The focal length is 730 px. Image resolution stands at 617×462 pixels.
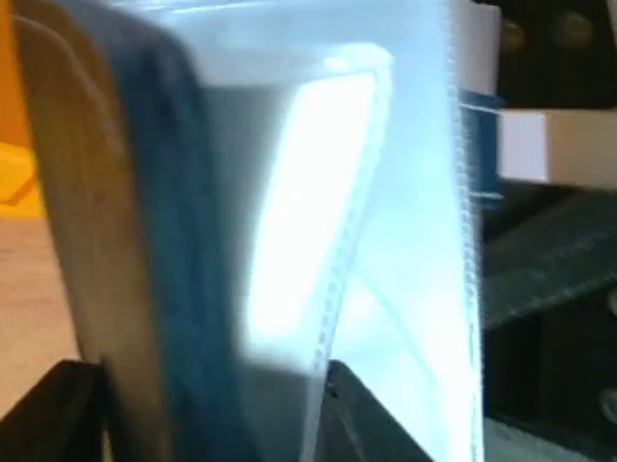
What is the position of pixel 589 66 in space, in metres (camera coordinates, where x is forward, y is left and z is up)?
(0.174, -0.064, 0.038)

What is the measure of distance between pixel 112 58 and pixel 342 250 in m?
0.032

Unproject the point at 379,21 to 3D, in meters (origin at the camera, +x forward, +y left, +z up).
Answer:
(0.093, -0.009, 0.027)

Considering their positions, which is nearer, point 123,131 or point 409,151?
point 123,131

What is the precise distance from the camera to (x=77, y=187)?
0.081 meters

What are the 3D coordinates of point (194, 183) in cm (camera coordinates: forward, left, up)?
(6.8, 1.1, 0.4)

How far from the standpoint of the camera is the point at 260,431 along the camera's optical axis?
0.077 m

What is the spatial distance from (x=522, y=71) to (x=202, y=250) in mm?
140

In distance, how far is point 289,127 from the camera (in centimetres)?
7.3

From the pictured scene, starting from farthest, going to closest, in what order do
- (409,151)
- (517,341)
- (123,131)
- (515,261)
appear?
(517,341) > (515,261) > (409,151) > (123,131)

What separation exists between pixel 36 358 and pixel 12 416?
240 millimetres

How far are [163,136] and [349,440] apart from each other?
1.40 inches

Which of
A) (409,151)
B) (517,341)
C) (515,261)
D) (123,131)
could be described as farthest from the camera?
(517,341)

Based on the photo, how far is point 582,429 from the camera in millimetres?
170

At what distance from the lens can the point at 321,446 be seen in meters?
0.086

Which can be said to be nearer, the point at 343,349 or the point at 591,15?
the point at 343,349

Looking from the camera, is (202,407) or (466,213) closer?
(202,407)

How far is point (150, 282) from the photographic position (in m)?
0.070

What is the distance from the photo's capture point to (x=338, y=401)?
0.276 feet

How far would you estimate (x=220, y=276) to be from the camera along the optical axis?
7.1 centimetres

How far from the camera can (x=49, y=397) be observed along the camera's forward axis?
80mm

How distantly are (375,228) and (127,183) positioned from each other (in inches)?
1.66
